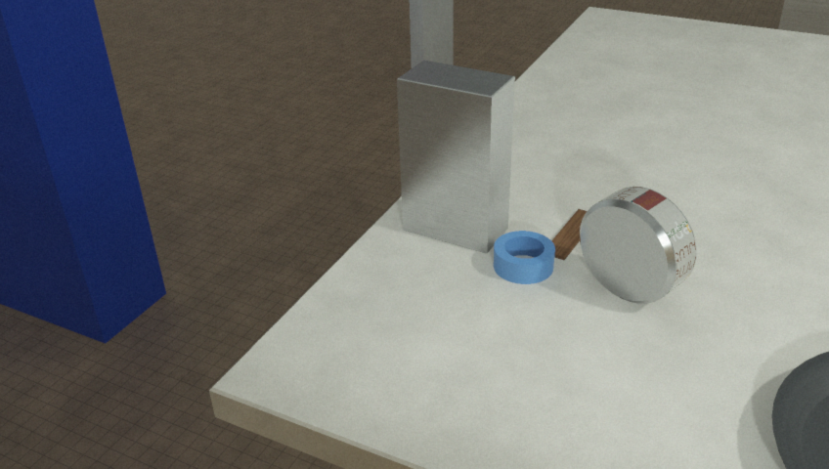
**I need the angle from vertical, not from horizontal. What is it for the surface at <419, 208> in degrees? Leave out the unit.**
0

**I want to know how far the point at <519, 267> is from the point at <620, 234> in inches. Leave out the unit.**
3.3

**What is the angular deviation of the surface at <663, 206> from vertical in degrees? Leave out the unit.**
69

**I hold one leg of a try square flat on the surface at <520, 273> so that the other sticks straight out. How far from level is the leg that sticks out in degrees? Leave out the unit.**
0

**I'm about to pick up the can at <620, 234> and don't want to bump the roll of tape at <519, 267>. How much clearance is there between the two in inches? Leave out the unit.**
0.9

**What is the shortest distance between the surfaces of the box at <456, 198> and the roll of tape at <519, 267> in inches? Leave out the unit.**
0.4

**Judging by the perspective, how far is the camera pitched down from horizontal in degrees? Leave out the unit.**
33

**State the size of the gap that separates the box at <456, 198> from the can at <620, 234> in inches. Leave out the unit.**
3.0

